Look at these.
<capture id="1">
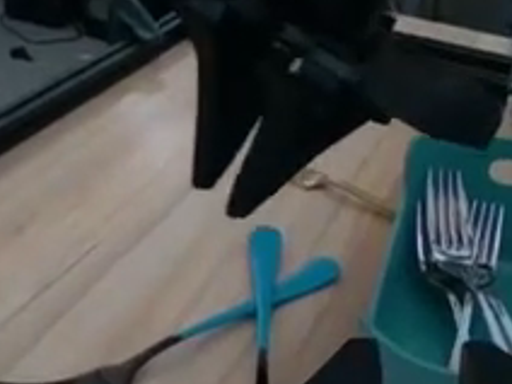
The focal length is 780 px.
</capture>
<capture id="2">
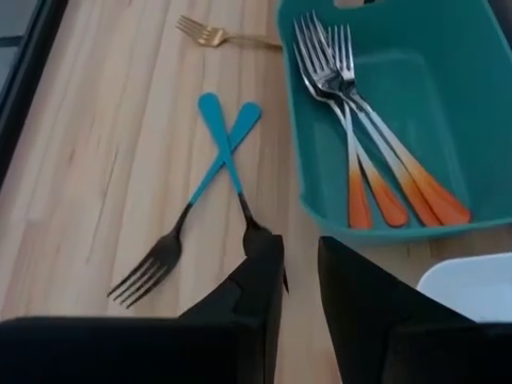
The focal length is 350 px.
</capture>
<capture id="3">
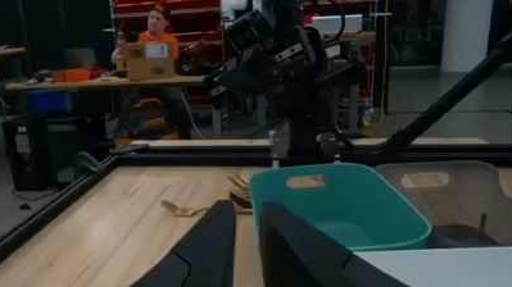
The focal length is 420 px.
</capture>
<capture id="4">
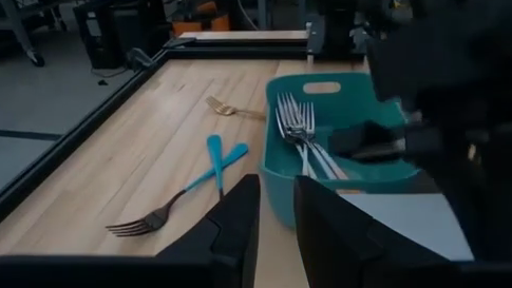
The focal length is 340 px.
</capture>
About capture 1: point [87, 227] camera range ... 0.482 m
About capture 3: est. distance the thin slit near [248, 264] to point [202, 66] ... 2.517 m
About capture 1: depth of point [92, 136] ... 0.586 m
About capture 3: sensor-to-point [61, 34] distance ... 3.858 m
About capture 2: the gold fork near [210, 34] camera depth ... 0.372 m
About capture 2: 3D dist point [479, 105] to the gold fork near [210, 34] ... 0.269 m
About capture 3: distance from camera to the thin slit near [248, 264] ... 0.458 m
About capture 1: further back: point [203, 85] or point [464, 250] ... point [464, 250]
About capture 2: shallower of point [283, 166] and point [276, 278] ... point [276, 278]
